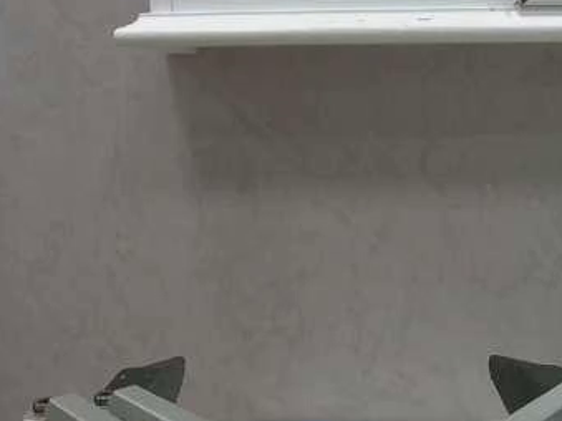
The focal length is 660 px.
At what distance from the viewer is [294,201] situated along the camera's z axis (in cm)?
62.4

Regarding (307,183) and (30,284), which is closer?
(307,183)

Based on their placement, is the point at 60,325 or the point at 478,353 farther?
the point at 60,325

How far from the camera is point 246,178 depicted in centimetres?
62.6

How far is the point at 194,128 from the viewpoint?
62.4 cm

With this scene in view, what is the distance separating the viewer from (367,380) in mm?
648

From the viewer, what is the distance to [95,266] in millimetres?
664

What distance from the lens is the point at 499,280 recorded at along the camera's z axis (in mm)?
612

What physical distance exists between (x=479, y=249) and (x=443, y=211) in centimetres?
5.0

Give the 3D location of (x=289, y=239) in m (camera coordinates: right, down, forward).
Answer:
(0.008, 0.028, 0.632)

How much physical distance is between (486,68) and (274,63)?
0.628ft

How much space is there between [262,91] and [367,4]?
0.504 feet

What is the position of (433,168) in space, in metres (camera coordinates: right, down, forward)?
(0.141, -0.039, 0.601)

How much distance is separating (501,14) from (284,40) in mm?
158

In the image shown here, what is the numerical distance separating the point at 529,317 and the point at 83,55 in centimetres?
49.2

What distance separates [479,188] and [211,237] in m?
0.260

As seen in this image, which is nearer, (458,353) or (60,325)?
(458,353)

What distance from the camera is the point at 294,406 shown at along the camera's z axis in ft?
2.180

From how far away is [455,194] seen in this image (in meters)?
0.603

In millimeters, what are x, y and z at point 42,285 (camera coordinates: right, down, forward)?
(-244, 77, 676)

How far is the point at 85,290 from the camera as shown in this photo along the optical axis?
67.0cm
